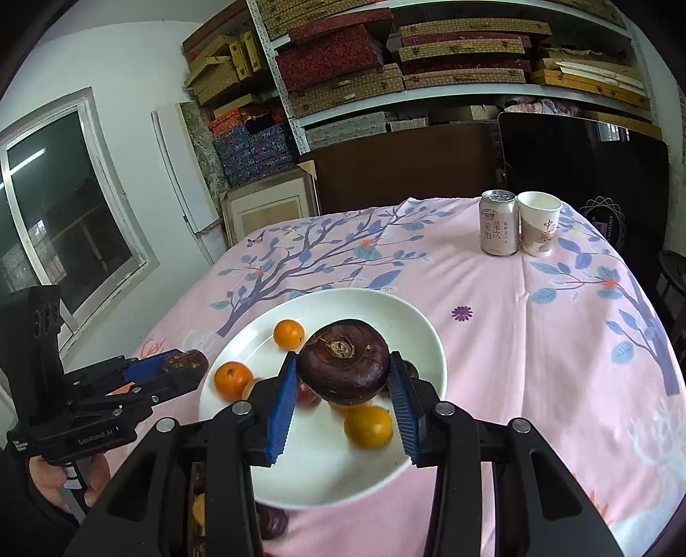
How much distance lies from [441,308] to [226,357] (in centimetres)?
27.0

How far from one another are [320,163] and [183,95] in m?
1.073

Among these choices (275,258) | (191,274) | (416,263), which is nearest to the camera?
(416,263)

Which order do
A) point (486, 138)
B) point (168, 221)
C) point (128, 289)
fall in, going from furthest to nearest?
point (168, 221)
point (128, 289)
point (486, 138)

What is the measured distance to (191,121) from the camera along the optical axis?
45.06 inches

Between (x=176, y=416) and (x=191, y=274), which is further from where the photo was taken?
(x=191, y=274)

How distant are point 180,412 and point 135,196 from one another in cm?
128.7

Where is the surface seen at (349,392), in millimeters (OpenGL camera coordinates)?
(2, -43, -107)

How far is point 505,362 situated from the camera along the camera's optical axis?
21.9 cm

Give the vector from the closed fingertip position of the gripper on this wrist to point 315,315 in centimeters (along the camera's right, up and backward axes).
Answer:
(-3.8, 0.7, -20.4)

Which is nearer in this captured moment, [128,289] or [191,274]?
[128,289]

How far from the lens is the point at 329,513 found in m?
0.155

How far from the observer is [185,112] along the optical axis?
3.559 feet

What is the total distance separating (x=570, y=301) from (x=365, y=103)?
1.102 metres

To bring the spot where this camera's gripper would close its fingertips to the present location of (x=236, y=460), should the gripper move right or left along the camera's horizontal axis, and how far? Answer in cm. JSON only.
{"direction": "left", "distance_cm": 2.8}

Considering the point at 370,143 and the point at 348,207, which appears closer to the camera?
the point at 370,143

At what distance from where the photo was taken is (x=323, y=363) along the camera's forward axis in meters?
0.112

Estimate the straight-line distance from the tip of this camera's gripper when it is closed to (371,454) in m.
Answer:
0.112

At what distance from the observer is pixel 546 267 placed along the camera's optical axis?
0.963 feet

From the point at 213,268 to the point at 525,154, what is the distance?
3.703 ft

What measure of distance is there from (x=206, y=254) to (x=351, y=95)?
118.7 cm

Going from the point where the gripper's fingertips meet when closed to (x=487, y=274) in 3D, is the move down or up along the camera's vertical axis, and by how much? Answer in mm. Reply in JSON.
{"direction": "up", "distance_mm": 61}

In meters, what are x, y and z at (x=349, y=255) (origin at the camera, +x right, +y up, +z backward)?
(0.008, 0.068, -0.482)

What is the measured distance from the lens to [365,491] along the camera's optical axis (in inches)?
5.51

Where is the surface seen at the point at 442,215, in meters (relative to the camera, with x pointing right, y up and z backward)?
(0.198, 0.155, -0.496)

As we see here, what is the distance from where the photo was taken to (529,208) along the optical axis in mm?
286

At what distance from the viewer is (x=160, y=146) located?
1.031 m
